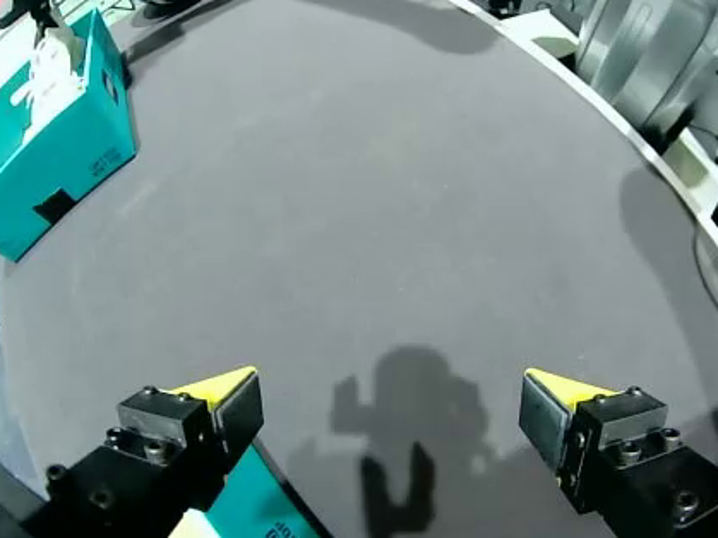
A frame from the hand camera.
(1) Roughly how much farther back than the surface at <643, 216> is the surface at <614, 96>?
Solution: About 24.9 cm further away.
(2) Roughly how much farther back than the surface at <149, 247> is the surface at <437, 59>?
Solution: About 8.5 cm further away.
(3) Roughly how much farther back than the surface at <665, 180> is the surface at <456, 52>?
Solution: About 9.7 cm further away.
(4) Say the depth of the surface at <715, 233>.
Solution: I'd say 33.9 cm.
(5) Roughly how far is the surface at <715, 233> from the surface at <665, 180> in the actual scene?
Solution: Looks like 12.0 cm.
